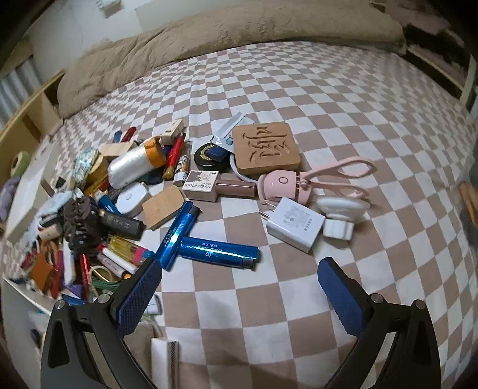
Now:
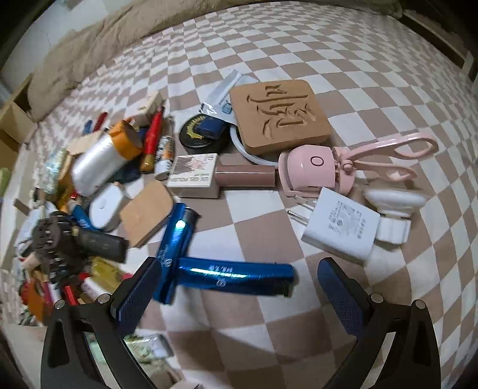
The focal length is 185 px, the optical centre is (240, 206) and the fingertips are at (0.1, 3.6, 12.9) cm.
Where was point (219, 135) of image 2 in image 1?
[221, 159]
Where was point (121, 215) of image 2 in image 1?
[142, 206]
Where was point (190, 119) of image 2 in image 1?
[203, 145]
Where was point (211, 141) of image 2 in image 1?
[215, 163]
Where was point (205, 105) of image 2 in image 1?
[214, 136]
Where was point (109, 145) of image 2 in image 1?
[143, 154]
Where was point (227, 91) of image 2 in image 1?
[231, 129]
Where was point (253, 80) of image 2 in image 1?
[251, 121]
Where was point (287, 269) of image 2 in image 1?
[254, 250]
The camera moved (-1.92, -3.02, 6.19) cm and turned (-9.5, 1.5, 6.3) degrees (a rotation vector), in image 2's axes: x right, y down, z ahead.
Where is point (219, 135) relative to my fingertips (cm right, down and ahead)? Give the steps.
Same point in image 1: (221, 159)
Lens distortion: small
Corrected for the turn = (221, 159) rotated by (9.5, -1.5, -6.3) degrees = (208, 127)
Parallax in x = 208 − 219 = -11 px
Pixels from centre = 208 − 240 = -32 px
Depth = (focal length × move right − pixels from centre × move ahead) / parallax = (185 × (-1.92) − (-32) × 6.19) / (-11) = (-355.2 − (-198.08)) / (-11) = -157.12 / (-11) = 14.3 cm
Right of the camera ≈ -1.8 cm
Down from the camera ≈ -5.8 cm
Offset = (right, down, depth) − fingertips = (-1.8, -5.8, 14.3) − (0.1, 3.6, 12.9) = (-1.9, -9.4, 1.4) cm
Would the fingertips close on that exact spot? no
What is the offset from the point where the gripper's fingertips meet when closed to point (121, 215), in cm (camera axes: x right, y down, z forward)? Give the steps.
Same point in image 1: (142, 206)
Lens distortion: large, but it mostly cancels out here
Corrected for the turn = (142, 206) rotated by (9.5, -1.5, -6.3) degrees = (134, 186)
Parallax in y = 186 − 215 = -29 px
Pixels from centre = 186 − 206 = -20 px
Depth = (focal length × move down − pixels from centre × move ahead) / parallax = (185 × (-3.02) − (-20) × 6.19) / (-29) = (-558.7 − (-123.8)) / (-29) = -434.9 / (-29) = 15.0 cm
Right of the camera ≈ -11.4 cm
Down from the camera ≈ 0.9 cm
Offset = (right, down, depth) − fingertips = (-11.4, 0.9, 15.0) − (0.1, 3.6, 12.9) = (-11.5, -2.7, 2.1) cm
Would the fingertips close on that exact spot? no
